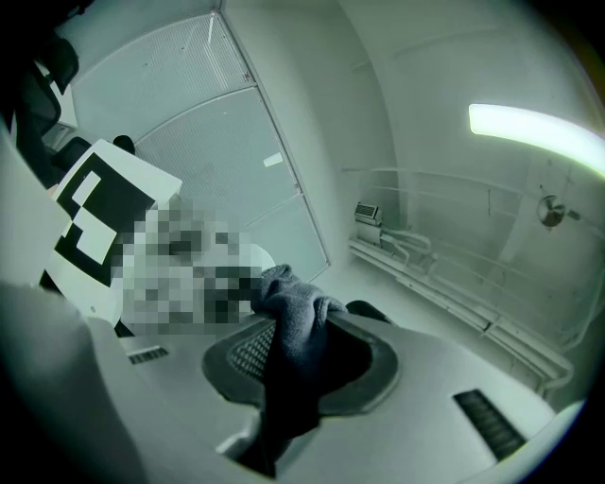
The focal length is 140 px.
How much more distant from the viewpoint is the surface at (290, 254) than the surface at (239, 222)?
About 1.3ft
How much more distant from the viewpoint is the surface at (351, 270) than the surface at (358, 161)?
About 1.7ft
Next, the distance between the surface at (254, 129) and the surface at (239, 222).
About 2.7ft
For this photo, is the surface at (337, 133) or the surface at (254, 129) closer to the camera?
The surface at (254, 129)
